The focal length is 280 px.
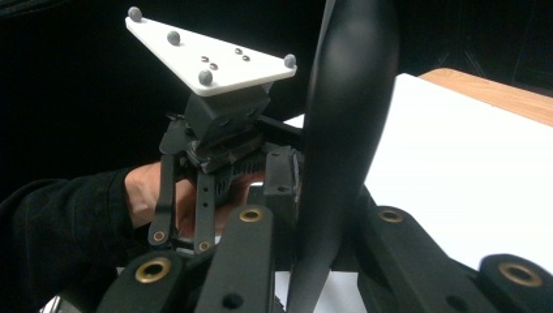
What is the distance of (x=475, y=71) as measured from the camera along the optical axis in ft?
4.341

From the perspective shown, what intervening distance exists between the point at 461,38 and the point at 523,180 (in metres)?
1.269

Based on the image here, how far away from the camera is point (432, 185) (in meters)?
0.341

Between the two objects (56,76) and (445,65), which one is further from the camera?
(445,65)

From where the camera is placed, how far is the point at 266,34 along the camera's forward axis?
3.353 feet

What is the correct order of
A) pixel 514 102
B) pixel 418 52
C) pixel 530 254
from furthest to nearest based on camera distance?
pixel 418 52 > pixel 514 102 > pixel 530 254

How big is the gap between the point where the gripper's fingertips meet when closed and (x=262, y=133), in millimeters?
100

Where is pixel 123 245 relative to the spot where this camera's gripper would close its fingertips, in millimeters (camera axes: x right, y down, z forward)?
(-154, 77, 156)

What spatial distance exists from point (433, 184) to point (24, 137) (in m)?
1.008

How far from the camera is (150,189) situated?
25.9 cm

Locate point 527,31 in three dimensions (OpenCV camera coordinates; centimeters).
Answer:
(101.8, -50.3, 113.7)

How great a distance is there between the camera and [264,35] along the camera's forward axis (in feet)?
3.342

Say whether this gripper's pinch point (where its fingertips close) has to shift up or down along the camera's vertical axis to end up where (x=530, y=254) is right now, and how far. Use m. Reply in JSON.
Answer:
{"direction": "down", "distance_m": 0.080}

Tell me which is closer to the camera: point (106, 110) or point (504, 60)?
point (106, 110)

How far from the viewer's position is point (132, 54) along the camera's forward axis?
0.845 meters

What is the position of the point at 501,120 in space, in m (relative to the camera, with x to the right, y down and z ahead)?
(0.321, -0.051, 0.399)

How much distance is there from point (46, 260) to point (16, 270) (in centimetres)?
2.5

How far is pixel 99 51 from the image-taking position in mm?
803

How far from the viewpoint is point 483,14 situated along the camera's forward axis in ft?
3.912

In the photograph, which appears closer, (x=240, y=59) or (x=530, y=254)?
(x=240, y=59)

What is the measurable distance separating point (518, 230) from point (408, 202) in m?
0.100

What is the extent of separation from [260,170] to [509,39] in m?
1.481

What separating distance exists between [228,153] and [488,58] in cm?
152.9

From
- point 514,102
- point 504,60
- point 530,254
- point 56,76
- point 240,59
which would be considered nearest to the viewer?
point 240,59

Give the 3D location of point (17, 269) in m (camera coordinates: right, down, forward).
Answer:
(-0.242, 0.106, 0.265)

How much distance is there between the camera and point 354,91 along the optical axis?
4.7 cm

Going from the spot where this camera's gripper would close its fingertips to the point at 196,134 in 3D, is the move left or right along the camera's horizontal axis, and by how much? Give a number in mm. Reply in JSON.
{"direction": "left", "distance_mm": 59}
